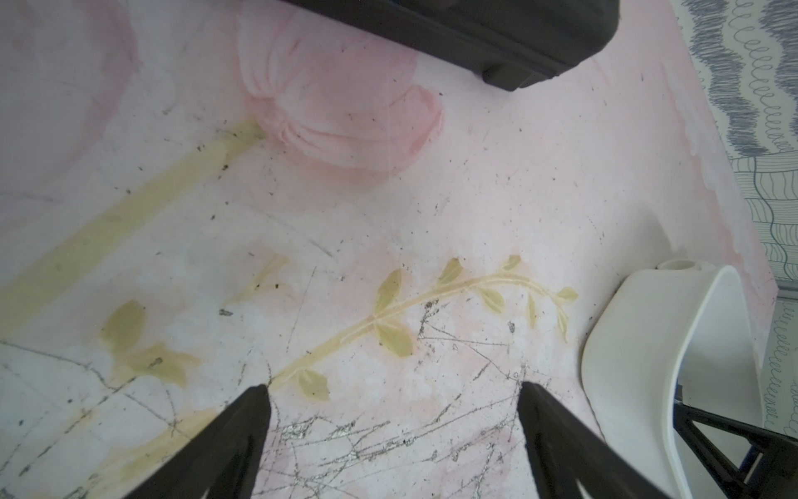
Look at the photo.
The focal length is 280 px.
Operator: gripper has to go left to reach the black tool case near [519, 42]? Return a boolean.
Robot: False
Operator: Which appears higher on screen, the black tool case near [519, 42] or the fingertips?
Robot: In the shot, the black tool case near [519, 42] appears higher than the fingertips.
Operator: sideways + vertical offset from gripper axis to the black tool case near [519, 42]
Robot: Shift 0.064 metres right and 0.109 metres up.
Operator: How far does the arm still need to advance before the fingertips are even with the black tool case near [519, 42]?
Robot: Estimated 0.108 metres.
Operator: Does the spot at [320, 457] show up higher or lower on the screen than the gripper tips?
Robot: The spot at [320, 457] is lower in the image.
